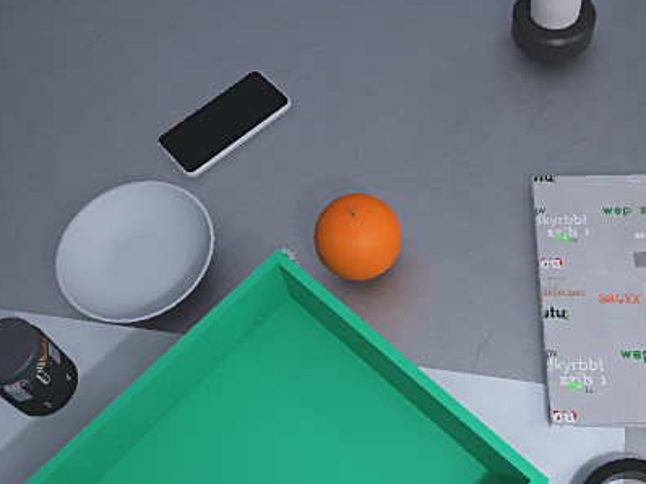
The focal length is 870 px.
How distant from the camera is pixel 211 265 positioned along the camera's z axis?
2.860 feet

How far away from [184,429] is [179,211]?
22.1 centimetres

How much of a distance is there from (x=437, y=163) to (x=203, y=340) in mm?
307

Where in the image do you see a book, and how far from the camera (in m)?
(637, 304), 0.777 m

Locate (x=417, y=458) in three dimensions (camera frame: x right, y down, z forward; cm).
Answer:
(8.1, 18.4, 75.0)

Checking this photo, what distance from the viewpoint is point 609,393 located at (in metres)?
0.74

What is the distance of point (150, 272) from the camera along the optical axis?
871 millimetres

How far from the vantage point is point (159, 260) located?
34.49 inches

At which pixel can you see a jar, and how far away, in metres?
[23,366], 0.738 metres

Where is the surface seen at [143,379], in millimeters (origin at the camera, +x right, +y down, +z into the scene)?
(-149, 114, 740)

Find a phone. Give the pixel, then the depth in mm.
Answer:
(223, 124), 945 mm

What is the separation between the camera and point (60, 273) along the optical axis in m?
0.85

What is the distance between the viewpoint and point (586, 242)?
81.3 cm

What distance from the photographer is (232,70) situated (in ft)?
3.25

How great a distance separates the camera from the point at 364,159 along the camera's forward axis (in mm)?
910

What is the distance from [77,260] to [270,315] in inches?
7.99
